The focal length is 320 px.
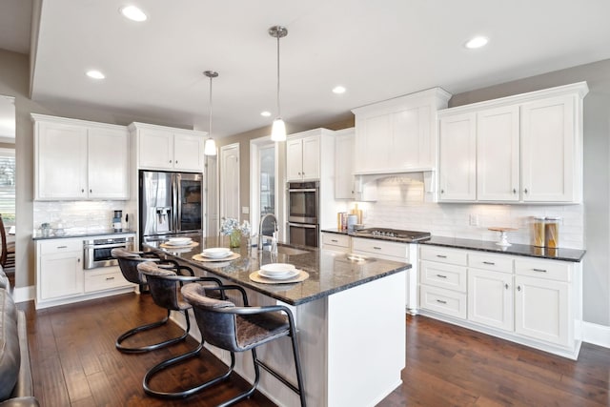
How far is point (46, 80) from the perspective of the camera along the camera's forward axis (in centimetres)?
341

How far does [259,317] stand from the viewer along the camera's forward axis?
2006 mm

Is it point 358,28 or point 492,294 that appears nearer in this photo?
point 358,28

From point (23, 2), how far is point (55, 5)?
137 centimetres

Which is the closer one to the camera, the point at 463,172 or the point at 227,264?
the point at 227,264

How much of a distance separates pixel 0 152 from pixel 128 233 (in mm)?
4463

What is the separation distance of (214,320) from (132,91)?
128 inches

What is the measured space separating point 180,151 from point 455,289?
4.17 meters

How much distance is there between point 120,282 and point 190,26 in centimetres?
361

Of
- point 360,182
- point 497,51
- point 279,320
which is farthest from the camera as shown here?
point 360,182

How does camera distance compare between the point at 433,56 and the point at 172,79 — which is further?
the point at 172,79

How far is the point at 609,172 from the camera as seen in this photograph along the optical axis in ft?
9.44

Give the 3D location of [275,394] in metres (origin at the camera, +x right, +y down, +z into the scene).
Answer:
(-0.19, 1.26, 2.12)

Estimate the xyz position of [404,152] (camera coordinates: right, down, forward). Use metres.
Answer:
(1.22, -0.63, 3.91)

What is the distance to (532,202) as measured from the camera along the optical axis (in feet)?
10.1

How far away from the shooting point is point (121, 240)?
14.4 feet

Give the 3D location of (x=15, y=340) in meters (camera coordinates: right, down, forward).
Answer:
(-1.32, 0.63, 1.47)

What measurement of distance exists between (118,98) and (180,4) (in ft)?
8.23

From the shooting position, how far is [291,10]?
215cm

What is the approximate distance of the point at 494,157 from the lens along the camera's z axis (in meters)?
3.31

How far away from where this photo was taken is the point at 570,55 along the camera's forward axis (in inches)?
111

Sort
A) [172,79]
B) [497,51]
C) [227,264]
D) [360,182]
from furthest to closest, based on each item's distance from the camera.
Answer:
[360,182], [172,79], [497,51], [227,264]

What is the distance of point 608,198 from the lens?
2889mm
